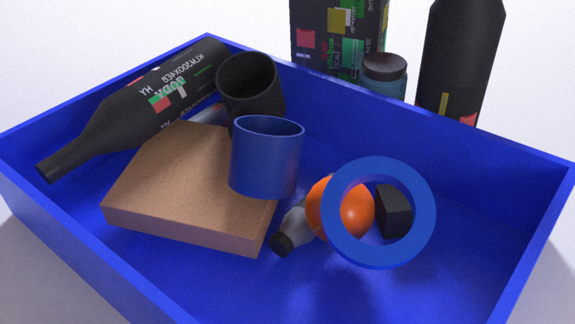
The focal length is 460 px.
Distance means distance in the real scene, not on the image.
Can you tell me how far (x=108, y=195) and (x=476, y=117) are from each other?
48.8 centimetres

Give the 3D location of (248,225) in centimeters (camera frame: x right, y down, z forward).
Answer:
(-4.6, 7.4, 54.2)

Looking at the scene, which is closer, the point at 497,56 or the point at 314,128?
the point at 314,128

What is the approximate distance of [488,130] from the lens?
2.481 feet

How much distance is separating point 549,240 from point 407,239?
0.810 ft

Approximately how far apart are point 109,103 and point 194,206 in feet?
0.57

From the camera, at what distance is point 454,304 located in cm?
51.4

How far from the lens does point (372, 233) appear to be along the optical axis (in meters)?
0.60

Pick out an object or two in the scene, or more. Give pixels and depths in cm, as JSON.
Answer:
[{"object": "bottle", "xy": [142, 108], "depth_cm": 59.9}, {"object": "cube", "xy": [392, 211], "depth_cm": 55.7}, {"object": "box", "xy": [188, 192], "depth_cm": 57.9}]

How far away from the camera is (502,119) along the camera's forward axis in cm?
77.9

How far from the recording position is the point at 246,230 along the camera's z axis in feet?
1.76

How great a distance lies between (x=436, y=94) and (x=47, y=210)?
0.47 metres

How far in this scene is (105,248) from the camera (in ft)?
1.46

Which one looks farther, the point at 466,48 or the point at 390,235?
the point at 390,235

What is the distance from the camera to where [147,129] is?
23.95 inches

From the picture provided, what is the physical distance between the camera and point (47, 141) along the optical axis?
64.2cm

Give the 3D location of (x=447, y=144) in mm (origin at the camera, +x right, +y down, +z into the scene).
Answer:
(205, -22, 593)
